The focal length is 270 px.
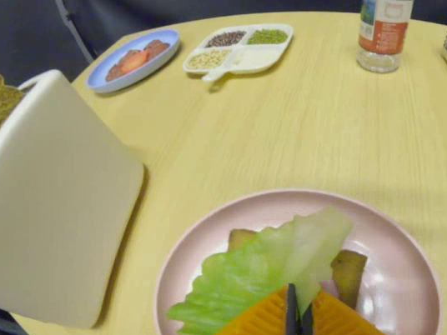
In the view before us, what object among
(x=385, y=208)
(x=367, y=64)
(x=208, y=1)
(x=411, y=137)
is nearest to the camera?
(x=385, y=208)

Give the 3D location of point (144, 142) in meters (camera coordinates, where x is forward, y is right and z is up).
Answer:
(0.343, -0.106, 0.036)

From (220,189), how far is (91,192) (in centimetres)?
12.6

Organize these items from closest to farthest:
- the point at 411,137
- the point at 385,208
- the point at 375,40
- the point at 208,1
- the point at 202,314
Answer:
1. the point at 202,314
2. the point at 385,208
3. the point at 411,137
4. the point at 375,40
5. the point at 208,1

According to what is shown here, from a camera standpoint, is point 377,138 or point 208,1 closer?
point 377,138

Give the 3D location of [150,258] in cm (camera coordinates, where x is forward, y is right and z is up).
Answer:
(24.4, -7.8, -9.9)

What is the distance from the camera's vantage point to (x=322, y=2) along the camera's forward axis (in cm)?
51.5

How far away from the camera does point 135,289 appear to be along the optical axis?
9.08 inches

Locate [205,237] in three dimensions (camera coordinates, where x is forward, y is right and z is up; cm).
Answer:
(21.2, -1.7, -6.3)

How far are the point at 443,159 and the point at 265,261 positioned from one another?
210mm

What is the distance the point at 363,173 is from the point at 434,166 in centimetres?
7.6

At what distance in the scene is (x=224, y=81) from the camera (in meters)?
0.364

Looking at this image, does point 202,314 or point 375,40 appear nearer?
point 202,314

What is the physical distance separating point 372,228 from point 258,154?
143 mm

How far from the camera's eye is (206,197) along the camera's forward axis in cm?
26.4

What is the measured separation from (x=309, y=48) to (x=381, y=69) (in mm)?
127

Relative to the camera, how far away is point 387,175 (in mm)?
214

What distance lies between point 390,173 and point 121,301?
30.5 cm

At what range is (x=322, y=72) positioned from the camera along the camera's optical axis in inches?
12.60

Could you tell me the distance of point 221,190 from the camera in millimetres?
263

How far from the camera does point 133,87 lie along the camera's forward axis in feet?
1.445

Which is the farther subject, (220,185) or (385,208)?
(220,185)

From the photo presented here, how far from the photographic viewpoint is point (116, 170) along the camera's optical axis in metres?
0.241
